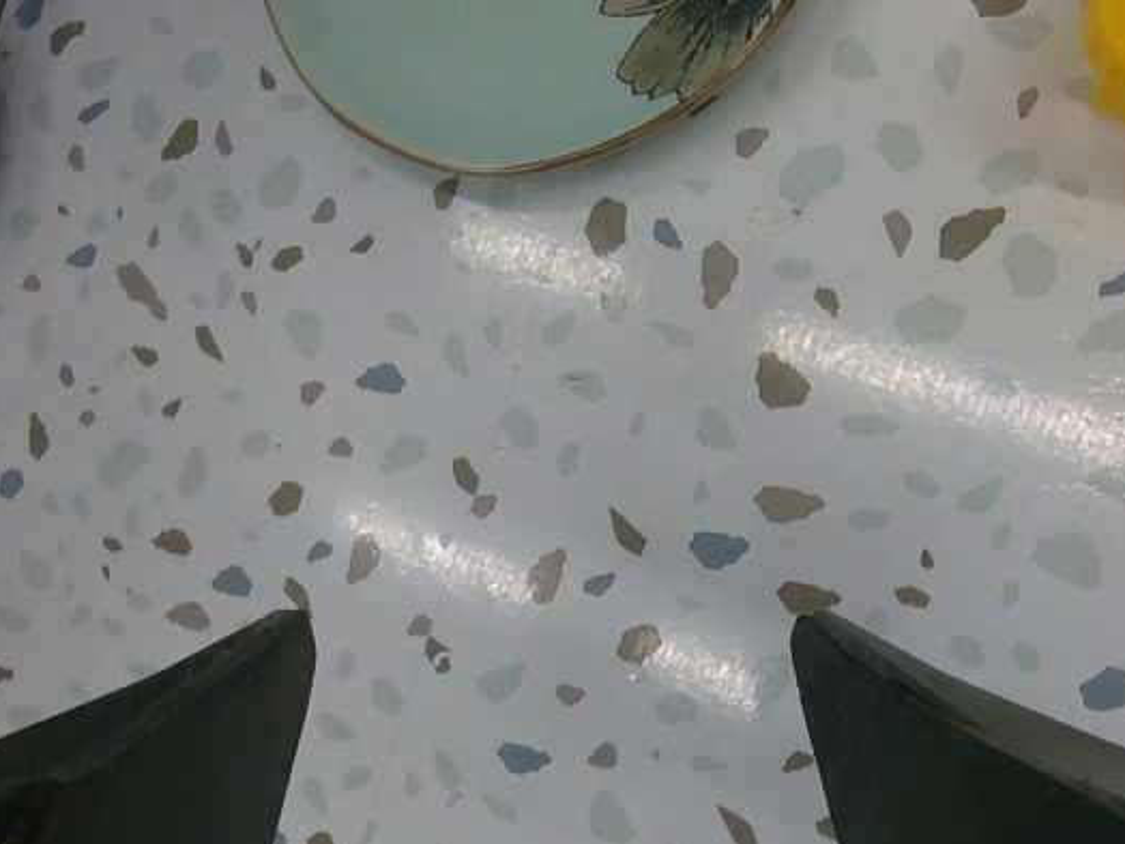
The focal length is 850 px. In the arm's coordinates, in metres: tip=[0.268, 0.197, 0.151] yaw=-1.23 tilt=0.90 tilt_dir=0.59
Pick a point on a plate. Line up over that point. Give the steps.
Plate: at (479, 86)
Where the gripper would land: (680, 576)
Error right in the picture ≈ -0.066 m
Error up in the picture ≈ 0.168 m
Picture right, in the arm's axes = (cos(yaw), sin(yaw)) = (cos(-1.23), sin(-1.23)) = (0.334, -0.942)
Picture up, in the arm's axes = (-sin(yaw), cos(yaw)) = (0.942, 0.334)
Move = error right × picture right + error up × picture up = -0.066 × (0.334, -0.942) + 0.168 × (0.942, 0.334) = (0.136, 0.118) m
Target = tip + move = (0.268, 0.197) + (0.136, 0.118) = (0.404, 0.315) m
Distance to move = √(0.136² + 0.118²) = 0.180 m
Lined up before the move (within 0.02 m)? 0.180 ≥ 0.02, so no
